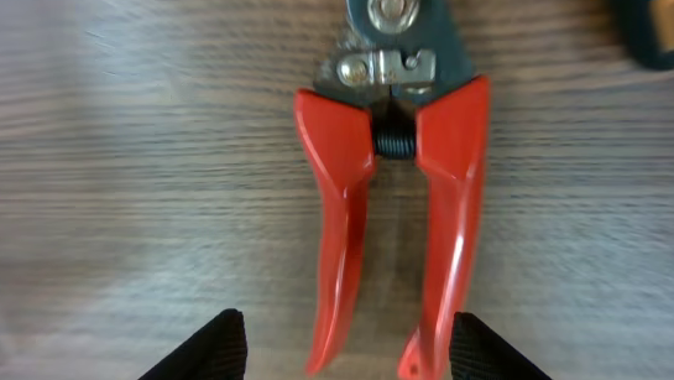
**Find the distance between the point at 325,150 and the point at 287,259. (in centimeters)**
5.0 cm

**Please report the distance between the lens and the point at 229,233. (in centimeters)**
13.8 cm

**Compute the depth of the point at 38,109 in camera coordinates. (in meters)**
0.130 m

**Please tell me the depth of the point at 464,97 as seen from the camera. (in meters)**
0.099 m

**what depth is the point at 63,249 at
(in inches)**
5.9 in

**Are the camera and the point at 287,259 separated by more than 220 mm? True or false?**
false

